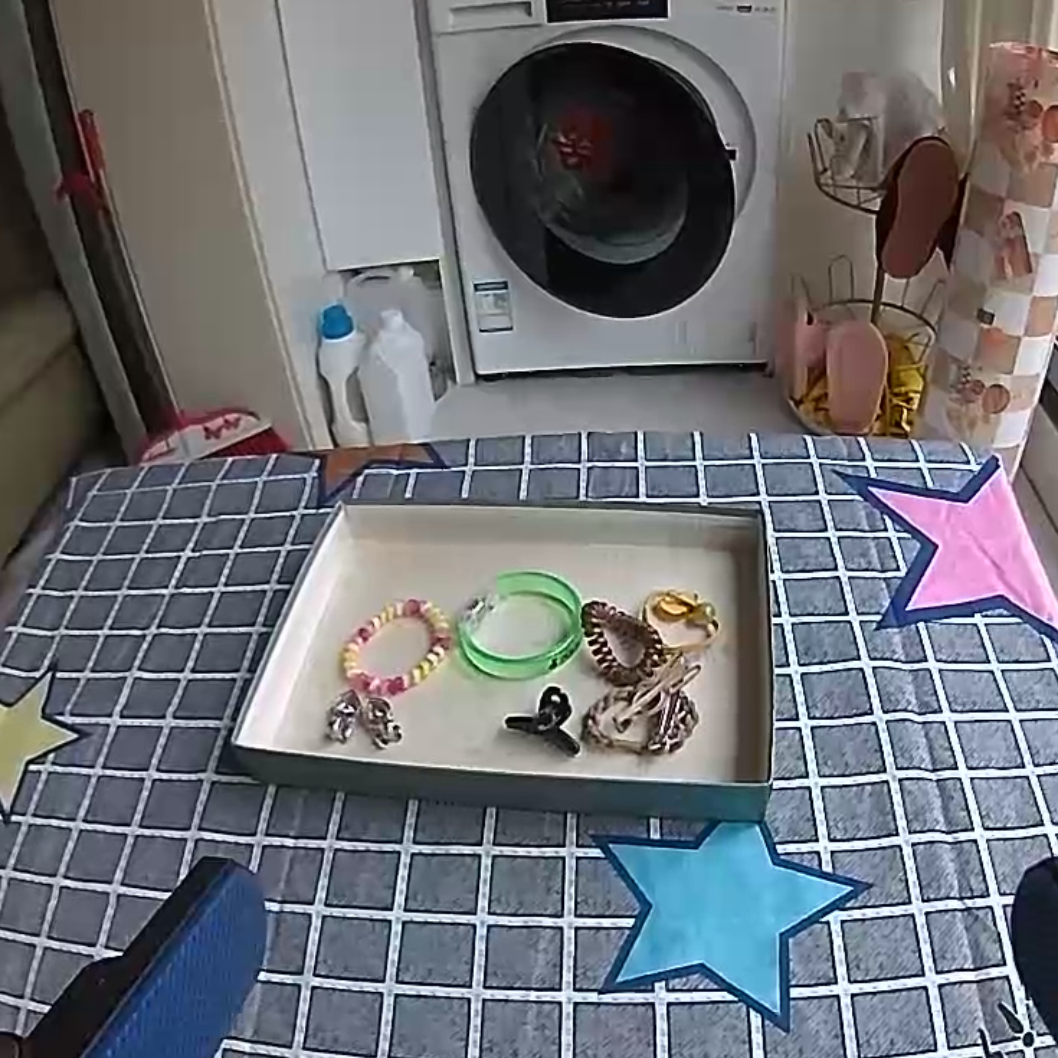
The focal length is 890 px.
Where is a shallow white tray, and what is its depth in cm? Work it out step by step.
Pixel: (382, 550)
Edge pixels: (267, 648), (770, 664)
Size in the image = sqrt((770 - 267)**2 + (664 - 648)**2) = 503 px
Actual size ~ 30.5 cm
Distance from the camera = focal length * actual size / size in the image = 890 * 30.5 / 503 = 54.0 cm
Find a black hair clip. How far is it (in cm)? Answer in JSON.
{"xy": [550, 720], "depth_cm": 47.9}
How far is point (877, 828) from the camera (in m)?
0.443
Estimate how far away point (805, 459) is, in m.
0.655
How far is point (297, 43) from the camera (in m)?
1.216
